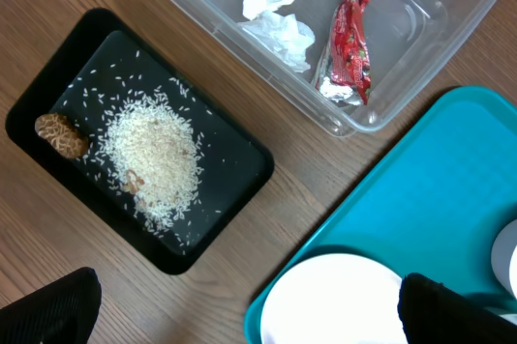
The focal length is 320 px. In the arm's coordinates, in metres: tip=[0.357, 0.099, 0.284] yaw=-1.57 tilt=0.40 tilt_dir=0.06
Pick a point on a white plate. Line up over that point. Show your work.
White plate: pixel (330, 308)
Where the gripper would land: (255, 189)
Offset right in the image ≈ 0.094 m
Offset up in the image ≈ -0.149 m
Image right, in the arm's axes = (cos(yaw), sin(yaw)) = (cos(-1.57), sin(-1.57)) = (0.001, -1.000)
Image up, in the arm's axes = (-sin(yaw), cos(yaw)) = (1.000, 0.001)
Move = offset right × image right + offset up × image up = 0.094 × (0.001, -1.000) + (-0.149) × (1.000, 0.001) = (-0.149, -0.094) m
Goal = tip + move = (0.357, 0.099) + (-0.149, -0.094) = (0.208, 0.005) m
Length of the move = √((-0.149)² + (-0.094)²) = 0.176 m
Lined up before the move (within 0.02 m)? 0.176 ≥ 0.02, so no
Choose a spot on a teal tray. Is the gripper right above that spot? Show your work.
Teal tray: pixel (466, 177)
Where the gripper would land: (255, 189)
Offset right in the image ≈ 0.249 m
Offset up in the image ≈ 0.016 m
Image right, in the arm's axes = (cos(yaw), sin(yaw)) = (cos(-1.57), sin(-1.57)) = (0.001, -1.000)
Image up, in the arm's axes = (-sin(yaw), cos(yaw)) = (1.000, 0.001)
Move = offset right × image right + offset up × image up = 0.249 × (0.001, -1.000) + 0.016 × (1.000, 0.001) = (0.016, -0.249) m
Goal = tip + move = (0.357, 0.099) + (0.016, -0.249) = (0.373, -0.150) m
Length of the move = √(0.016² + (-0.249)²) = 0.250 m
Lined up (within 0.02 m)? 0.250 ≥ 0.02, so no
